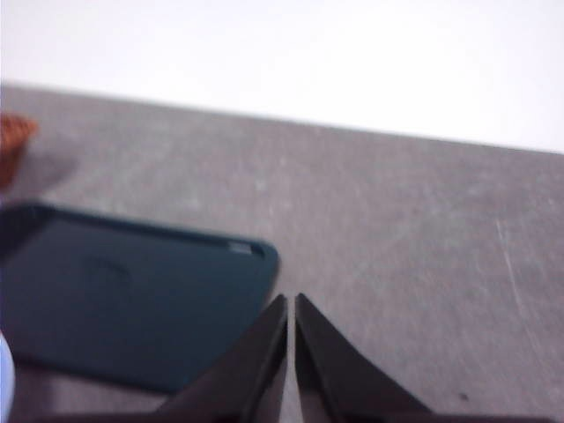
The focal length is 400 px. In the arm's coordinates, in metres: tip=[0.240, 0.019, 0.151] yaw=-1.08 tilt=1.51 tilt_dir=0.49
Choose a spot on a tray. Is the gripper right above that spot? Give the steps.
Tray: pixel (124, 292)
Where the gripper would land: below the image
Offset right in the image ≈ -0.123 m
Offset up in the image ≈ 0.151 m
Image right, in the arm's axes = (cos(yaw), sin(yaw)) = (cos(-1.08), sin(-1.08)) = (0.471, -0.882)
Image up, in the arm's axes = (-sin(yaw), cos(yaw)) = (0.882, 0.471)
Move = offset right * image right + offset up * image up = -0.123 * (0.471, -0.882) + 0.151 * (0.882, 0.471) = (0.075, 0.180) m
Target = tip + move = (0.240, 0.019) + (0.075, 0.180) = (0.315, 0.199) m
Distance to move = sqrt(0.075^2 + 0.180^2) = 0.195 m
Lined up (within 0.02 m)? 0.195 >= 0.02, so no
